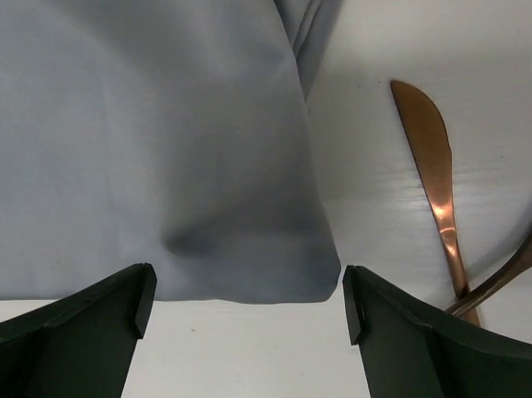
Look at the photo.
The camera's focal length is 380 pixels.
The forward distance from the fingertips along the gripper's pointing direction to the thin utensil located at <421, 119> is 48 mm.
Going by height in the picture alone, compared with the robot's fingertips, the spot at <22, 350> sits lower.
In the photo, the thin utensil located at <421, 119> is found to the right of the gripper.
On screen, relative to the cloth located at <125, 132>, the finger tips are lower.
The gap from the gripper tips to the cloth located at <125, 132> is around 89 mm.
